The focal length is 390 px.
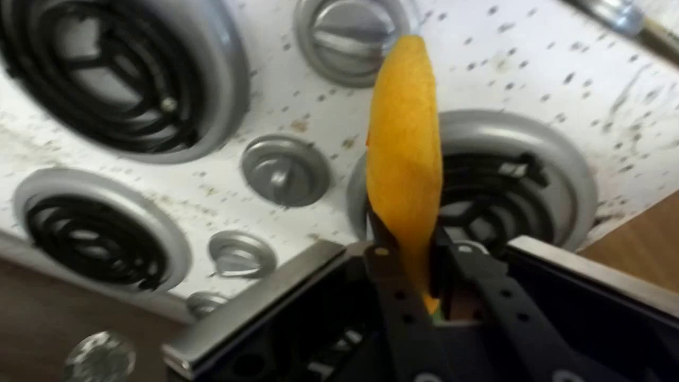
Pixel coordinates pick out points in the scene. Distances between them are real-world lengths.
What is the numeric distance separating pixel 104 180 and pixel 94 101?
0.072m

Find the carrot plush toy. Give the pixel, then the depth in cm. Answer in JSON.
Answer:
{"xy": [406, 143], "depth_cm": 13.5}

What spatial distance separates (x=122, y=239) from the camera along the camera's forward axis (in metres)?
0.282

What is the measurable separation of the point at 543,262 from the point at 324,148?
0.128 meters

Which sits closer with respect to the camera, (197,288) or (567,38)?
(567,38)

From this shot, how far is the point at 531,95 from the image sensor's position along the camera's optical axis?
172 millimetres

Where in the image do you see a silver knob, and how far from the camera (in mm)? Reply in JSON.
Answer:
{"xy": [345, 37], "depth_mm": 166}

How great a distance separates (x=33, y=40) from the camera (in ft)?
0.618

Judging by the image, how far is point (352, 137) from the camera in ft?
0.675

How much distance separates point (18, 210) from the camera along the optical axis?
11.23 inches

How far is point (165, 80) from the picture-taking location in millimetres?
188

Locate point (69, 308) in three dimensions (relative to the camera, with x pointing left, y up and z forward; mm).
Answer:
(238, -104, 345)

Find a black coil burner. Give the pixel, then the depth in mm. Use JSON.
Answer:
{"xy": [509, 186], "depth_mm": 192}

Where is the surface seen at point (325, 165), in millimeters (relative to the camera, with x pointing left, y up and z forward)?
(7, 14, 220)

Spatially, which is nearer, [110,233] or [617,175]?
[617,175]

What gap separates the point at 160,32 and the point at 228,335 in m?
0.147

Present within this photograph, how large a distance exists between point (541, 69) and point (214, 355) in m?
0.163

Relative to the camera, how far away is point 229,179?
9.50 inches

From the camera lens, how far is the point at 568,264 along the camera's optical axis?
112 millimetres

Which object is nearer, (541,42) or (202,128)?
(541,42)
